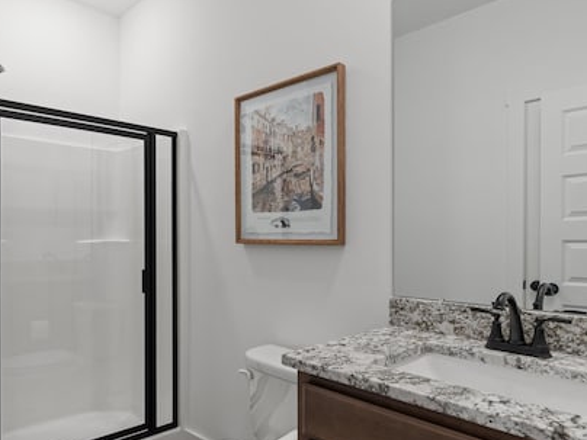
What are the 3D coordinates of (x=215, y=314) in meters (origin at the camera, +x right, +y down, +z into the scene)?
(-0.38, 0.46, 2.31)

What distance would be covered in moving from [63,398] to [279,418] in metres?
1.14

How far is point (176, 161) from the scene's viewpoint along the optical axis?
8.23 ft

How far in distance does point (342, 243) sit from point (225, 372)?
3.08ft

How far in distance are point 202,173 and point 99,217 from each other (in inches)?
21.5

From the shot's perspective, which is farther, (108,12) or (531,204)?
(108,12)

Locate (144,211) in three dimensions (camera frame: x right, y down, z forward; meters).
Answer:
(-0.76, -0.04, 2.38)

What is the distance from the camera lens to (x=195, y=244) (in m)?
2.44

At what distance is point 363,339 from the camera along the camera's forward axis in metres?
1.45

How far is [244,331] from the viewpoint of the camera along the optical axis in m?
2.15

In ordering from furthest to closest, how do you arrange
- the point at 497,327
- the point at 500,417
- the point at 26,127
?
the point at 26,127, the point at 497,327, the point at 500,417

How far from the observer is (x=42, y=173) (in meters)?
2.06

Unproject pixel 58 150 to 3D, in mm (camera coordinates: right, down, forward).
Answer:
(-1072, -318, 2105)

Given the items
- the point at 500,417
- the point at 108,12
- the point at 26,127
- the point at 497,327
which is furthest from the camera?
the point at 108,12

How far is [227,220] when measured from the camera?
7.36 feet

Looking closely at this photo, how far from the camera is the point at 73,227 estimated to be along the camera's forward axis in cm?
216

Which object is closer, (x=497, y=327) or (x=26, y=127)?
(x=497, y=327)

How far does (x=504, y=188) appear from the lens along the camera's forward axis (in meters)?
1.44

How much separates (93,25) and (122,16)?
0.65ft

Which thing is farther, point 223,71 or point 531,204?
point 223,71

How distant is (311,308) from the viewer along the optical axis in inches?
74.0

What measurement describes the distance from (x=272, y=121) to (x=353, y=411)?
1.25 meters

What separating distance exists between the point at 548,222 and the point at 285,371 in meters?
0.94
